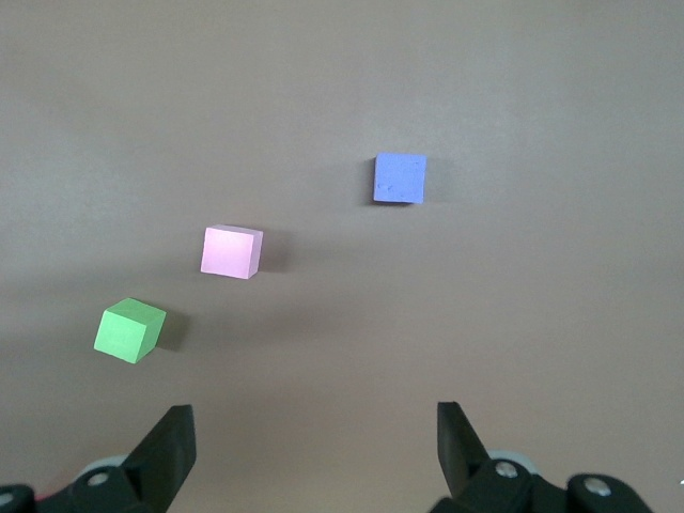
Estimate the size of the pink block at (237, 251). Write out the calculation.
Actual size ≈ 7.0 cm
Edge pixels: (204, 247), (259, 255)
Size in the image = √((259 - 204)² + (255 - 247)²) = 56 px
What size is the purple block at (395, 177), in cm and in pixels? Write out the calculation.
Actual size ≈ 5.9 cm
Edge pixels: (375, 176), (423, 179)
Size in the image = √((423 - 375)² + (179 - 176)²) = 48 px
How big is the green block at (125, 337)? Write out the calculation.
Actual size ≈ 8.0 cm
Edge pixels: (118, 357), (139, 302)
Size in the image = √((139 - 118)² + (357 - 302)²) = 59 px
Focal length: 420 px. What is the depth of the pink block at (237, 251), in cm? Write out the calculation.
Distance = focal length × actual size / size in the image = 420 × 7.0 / 56 = 52.5 cm
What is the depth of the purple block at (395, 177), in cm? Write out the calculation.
Distance = focal length × actual size / size in the image = 420 × 5.9 / 48 = 51.6 cm
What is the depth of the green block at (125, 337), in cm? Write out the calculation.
Distance = focal length × actual size / size in the image = 420 × 8.0 / 59 = 56.9 cm
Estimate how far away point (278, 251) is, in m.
0.592
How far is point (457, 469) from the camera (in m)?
0.124
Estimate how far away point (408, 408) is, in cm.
62.3
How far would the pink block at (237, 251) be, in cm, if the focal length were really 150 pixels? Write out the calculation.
Distance = focal length × actual size / size in the image = 150 × 7.0 / 56 = 18.8 cm
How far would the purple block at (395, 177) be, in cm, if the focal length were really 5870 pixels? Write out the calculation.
Distance = focal length × actual size / size in the image = 5870 × 5.9 / 48 = 721.5 cm
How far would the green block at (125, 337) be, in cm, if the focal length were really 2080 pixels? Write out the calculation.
Distance = focal length × actual size / size in the image = 2080 × 8.0 / 59 = 282.0 cm
